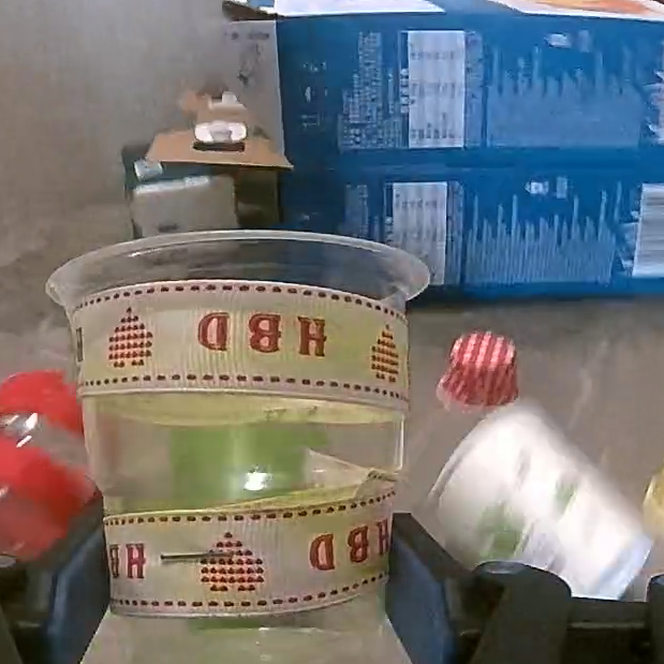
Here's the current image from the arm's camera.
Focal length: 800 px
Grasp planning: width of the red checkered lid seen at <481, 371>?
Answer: 1.6 inches.
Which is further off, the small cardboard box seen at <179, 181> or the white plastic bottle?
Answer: The small cardboard box.
